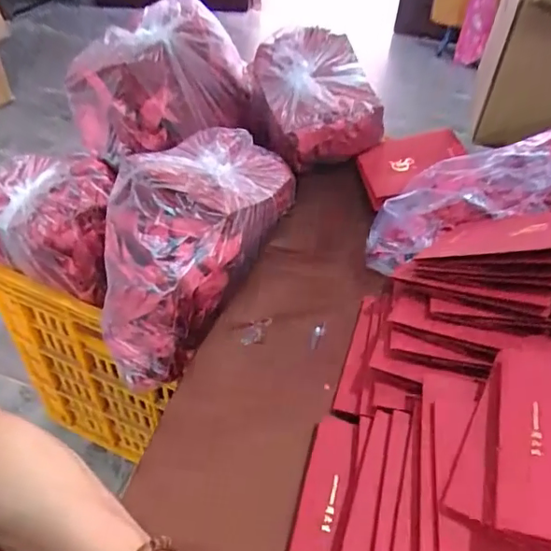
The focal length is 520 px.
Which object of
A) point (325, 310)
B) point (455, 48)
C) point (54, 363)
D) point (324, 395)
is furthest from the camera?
point (455, 48)

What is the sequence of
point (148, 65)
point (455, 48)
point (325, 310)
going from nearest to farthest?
point (325, 310) → point (148, 65) → point (455, 48)

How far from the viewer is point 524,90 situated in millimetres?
890

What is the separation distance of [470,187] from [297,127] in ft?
0.75

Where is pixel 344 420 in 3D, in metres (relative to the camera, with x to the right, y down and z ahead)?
(0.058, 0.123, 0.445)

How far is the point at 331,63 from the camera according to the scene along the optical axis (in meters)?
0.75

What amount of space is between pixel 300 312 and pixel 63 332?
0.41 metres

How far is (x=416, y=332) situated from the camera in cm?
44.7

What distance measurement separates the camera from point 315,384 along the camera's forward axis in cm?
47.8

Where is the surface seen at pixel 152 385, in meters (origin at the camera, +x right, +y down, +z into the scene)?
(-0.147, 0.131, 0.626)

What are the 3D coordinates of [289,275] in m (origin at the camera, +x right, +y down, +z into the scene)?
(0.016, -0.001, 0.580)

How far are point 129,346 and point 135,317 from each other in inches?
1.62

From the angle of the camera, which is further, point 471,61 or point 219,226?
point 471,61

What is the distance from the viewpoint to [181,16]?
66.6 centimetres

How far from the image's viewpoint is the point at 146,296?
571mm

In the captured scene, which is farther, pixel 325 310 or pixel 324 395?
pixel 325 310

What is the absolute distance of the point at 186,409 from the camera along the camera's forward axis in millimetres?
434

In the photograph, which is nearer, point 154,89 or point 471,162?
point 471,162

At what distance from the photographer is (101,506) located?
318 millimetres

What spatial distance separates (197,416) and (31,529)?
0.16 meters

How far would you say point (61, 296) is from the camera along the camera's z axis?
0.68 m

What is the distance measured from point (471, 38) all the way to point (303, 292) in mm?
2523

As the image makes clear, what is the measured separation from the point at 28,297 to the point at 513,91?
0.84m
